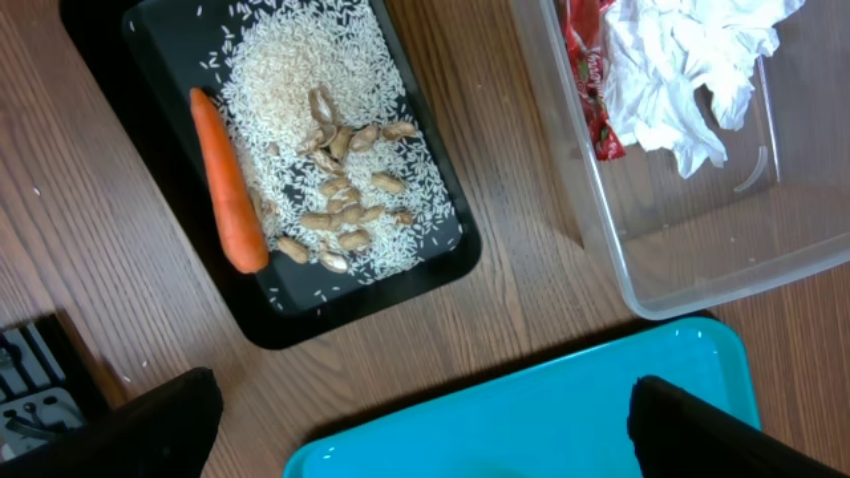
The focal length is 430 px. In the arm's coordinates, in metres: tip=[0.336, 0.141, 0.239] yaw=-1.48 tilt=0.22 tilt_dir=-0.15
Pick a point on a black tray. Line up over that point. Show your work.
Black tray: at (282, 314)
Going straight down, the gripper lands at: (409, 209)
Gap right in the image ≈ -0.105 m
Gap up in the image ≈ -0.087 m
Image right, in the arm's axes = (cos(yaw), sin(yaw)) = (cos(-1.48), sin(-1.48)) = (0.091, -0.996)
Image up, in the arm's axes = (-sin(yaw), cos(yaw)) = (0.996, 0.091)
Move = gap right × image right + gap up × image up = -0.105 × (0.091, -0.996) + (-0.087) × (0.996, 0.091) = (-0.096, 0.097) m
Target = tip + move = (0.336, 0.141) + (-0.096, 0.097) = (0.240, 0.238) m
Length of the move = √((-0.096)² + 0.097²) = 0.136 m
Lined up before the move (within 0.02 m)? 0.136 ≥ 0.02, so no
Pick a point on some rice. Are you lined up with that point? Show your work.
Rice: at (311, 45)
Going straight down, the gripper lands at: (409, 209)
Gap right in the image ≈ -0.068 m
Gap up in the image ≈ 0.116 m
Image right, in the arm's axes = (cos(yaw), sin(yaw)) = (cos(-1.48), sin(-1.48)) = (0.091, -0.996)
Image up, in the arm's axes = (-sin(yaw), cos(yaw)) = (0.996, 0.091)
Move = gap right × image right + gap up × image up = -0.068 × (0.091, -0.996) + 0.116 × (0.996, 0.091) = (0.109, 0.078) m
Target = tip + move = (0.336, 0.141) + (0.109, 0.078) = (0.445, 0.219) m
Length of the move = √(0.109² + 0.078²) = 0.134 m
Lined up (within 0.02 m)? 0.134 ≥ 0.02, so no
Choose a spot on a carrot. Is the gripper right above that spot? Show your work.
Carrot: at (241, 231)
Going straight down, the gripper lands at: (409, 209)
Gap right in the image ≈ -0.122 m
Gap up in the image ≈ -0.012 m
Image right, in the arm's axes = (cos(yaw), sin(yaw)) = (cos(-1.48), sin(-1.48)) = (0.091, -0.996)
Image up, in the arm's axes = (-sin(yaw), cos(yaw)) = (0.996, 0.091)
Move = gap right × image right + gap up × image up = -0.122 × (0.091, -0.996) + (-0.012) × (0.996, 0.091) = (-0.023, 0.120) m
Target = tip + move = (0.336, 0.141) + (-0.023, 0.120) = (0.313, 0.261) m
Length of the move = √((-0.023)² + 0.120²) = 0.122 m
Lined up (within 0.02 m)? 0.122 ≥ 0.02, so no
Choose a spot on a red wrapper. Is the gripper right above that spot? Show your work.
Red wrapper: at (589, 72)
Going straight down, the gripper lands at: (409, 209)
Gap right in the image ≈ 0.112 m
Gap up in the image ≈ 0.095 m
Image right, in the arm's axes = (cos(yaw), sin(yaw)) = (cos(-1.48), sin(-1.48)) = (0.091, -0.996)
Image up, in the arm's axes = (-sin(yaw), cos(yaw)) = (0.996, 0.091)
Move = gap right × image right + gap up × image up = 0.112 × (0.091, -0.996) + 0.095 × (0.996, 0.091) = (0.105, -0.103) m
Target = tip + move = (0.336, 0.141) + (0.105, -0.103) = (0.441, 0.038) m
Length of the move = √(0.105² + (-0.103)²) = 0.147 m
Lined up (within 0.02 m)? 0.147 ≥ 0.02, so no
